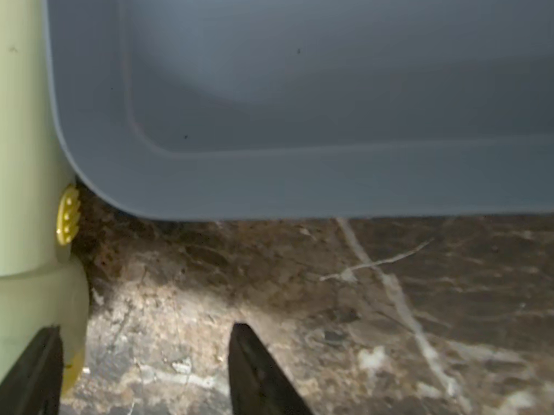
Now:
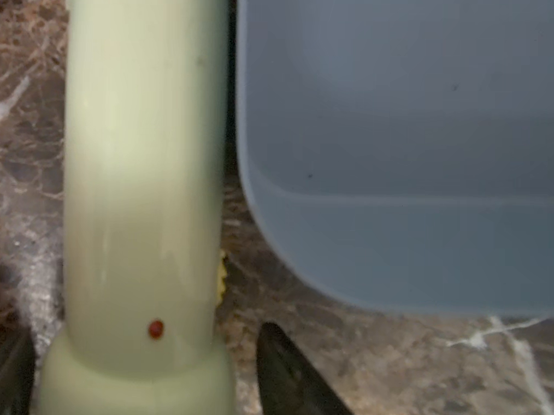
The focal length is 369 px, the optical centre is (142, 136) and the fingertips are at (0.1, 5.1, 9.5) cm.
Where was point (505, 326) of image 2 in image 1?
[372, 261]
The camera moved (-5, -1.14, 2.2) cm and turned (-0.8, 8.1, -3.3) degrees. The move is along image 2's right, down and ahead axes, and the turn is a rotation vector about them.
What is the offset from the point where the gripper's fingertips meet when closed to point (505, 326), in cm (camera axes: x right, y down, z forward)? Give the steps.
In image 1: (372, 261)
Lens distortion: small
With the camera's turn undone = (372, 261) rotated by (0.8, -8.1, 3.3) degrees = (298, 257)
Shift in x = 298 - 505 = -207 px
Pixels from centre = 298 - 142 = 156 px
Depth = (focal length * move right - pixels from centre * move ahead) / shift = (369 * (-5) - 156 * 2.2) / (-207) = (-1845 - 343.2) / (-207) = -2188.2 / (-207) = 10.6 cm
Right of the camera: about 10.5 cm
Down from the camera: about 5.1 cm
Offset = (right, down, depth) - fingertips = (10.5, 5.1, 10.6) - (0.1, 5.1, 9.5) = (10.4, 0.0, 1.1) cm
Would closing now pinch that exact spot? no
